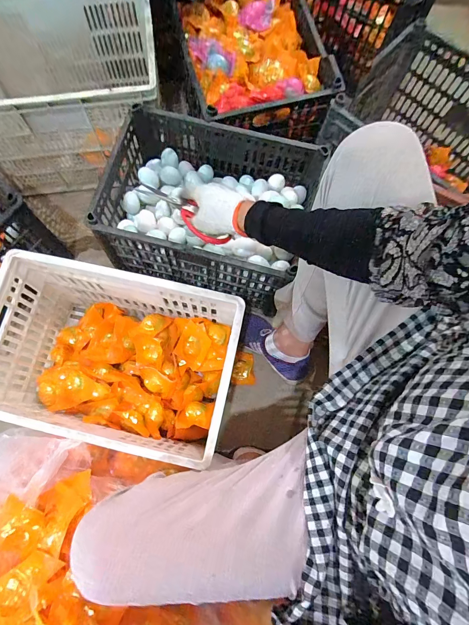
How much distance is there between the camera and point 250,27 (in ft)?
2.79

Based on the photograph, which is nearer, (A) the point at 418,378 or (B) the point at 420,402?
(B) the point at 420,402

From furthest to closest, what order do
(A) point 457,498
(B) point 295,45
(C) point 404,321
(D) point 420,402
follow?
(B) point 295,45 > (C) point 404,321 > (D) point 420,402 > (A) point 457,498

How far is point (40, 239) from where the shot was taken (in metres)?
0.70

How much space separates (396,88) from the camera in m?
0.90

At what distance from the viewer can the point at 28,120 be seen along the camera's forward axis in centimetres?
70.5

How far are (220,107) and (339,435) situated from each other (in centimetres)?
77.5

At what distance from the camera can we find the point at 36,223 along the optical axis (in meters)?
0.67

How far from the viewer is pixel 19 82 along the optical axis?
90.4 centimetres

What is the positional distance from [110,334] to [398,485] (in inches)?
25.82

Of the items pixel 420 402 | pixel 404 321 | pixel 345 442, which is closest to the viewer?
pixel 420 402

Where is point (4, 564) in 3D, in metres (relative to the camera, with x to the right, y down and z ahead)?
(-0.347, 0.382, 0.364)

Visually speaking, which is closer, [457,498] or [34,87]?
[457,498]

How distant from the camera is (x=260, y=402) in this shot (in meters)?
0.74

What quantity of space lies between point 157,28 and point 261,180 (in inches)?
22.10

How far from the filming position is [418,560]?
21.1 centimetres

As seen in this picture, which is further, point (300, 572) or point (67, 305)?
point (67, 305)

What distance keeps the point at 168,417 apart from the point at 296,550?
385 mm

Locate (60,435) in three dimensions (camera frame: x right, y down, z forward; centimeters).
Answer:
(-29.3, 21.0, 44.6)

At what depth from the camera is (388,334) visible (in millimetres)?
419

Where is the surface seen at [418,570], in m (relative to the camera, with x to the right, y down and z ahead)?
(0.136, 0.195, 0.208)

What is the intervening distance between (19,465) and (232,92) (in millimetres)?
893

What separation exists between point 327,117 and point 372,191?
0.42 m
